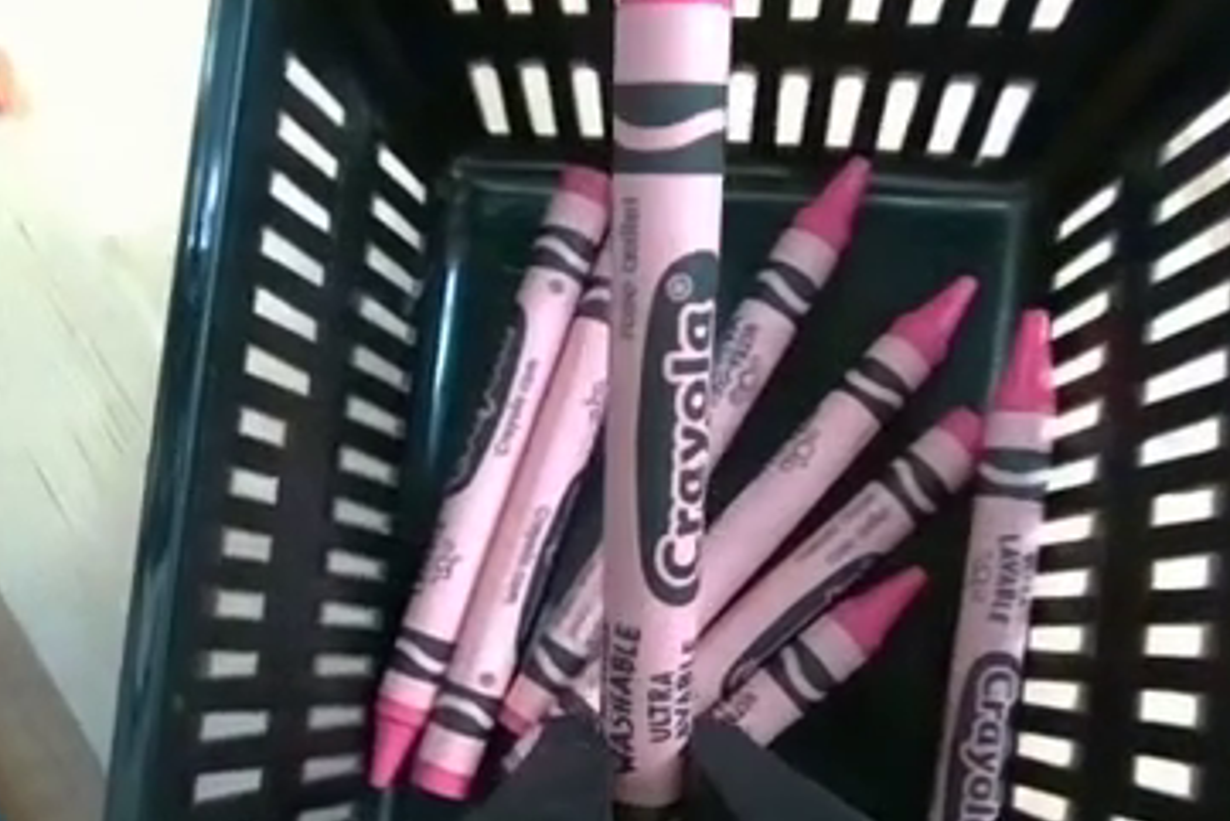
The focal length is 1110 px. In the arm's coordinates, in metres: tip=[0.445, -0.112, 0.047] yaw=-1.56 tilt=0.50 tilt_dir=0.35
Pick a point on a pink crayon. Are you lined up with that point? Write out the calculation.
Pink crayon: at (659, 475)
Where the gripper would land: (690, 742)
Offset right in the image ≈ 0.002 m
Offset up in the image ≈ 0.024 m
Image right, in the arm's axes = (cos(yaw), sin(yaw)) = (cos(-1.56), sin(-1.56)) = (0.011, -1.000)
Image up, in the arm's axes = (-sin(yaw), cos(yaw)) = (1.000, 0.011)
Move = offset right × image right + offset up × image up = 0.002 × (0.011, -1.000) + 0.024 × (1.000, 0.011) = (0.024, -0.002) m
Target = tip + move = (0.445, -0.112) + (0.024, -0.002) = (0.469, -0.114) m
Distance to move = √(0.024² + (-0.002)²) = 0.024 m
Lined up (within 0.02 m)? 0.024 ≥ 0.02, so no
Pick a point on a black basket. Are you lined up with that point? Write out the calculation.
Black basket: at (219, 556)
Where the gripper would land: (690, 742)
Offset right in the image ≈ -0.049 m
Offset up in the image ≈ 0.022 m
Image right, in the arm's axes = (cos(yaw), sin(yaw)) = (cos(-1.56), sin(-1.56)) = (0.011, -1.000)
Image up, in the arm's axes = (-sin(yaw), cos(yaw)) = (1.000, 0.011)
Move = offset right × image right + offset up × image up = -0.049 × (0.011, -1.000) + 0.022 × (1.000, 0.011) = (0.021, 0.049) m
Target = tip + move = (0.445, -0.112) + (0.021, 0.049) = (0.466, -0.063) m
Distance to move = √(0.021² + 0.049²) = 0.053 m
Lined up (within 0.02 m)? 0.053 ≥ 0.02, so no
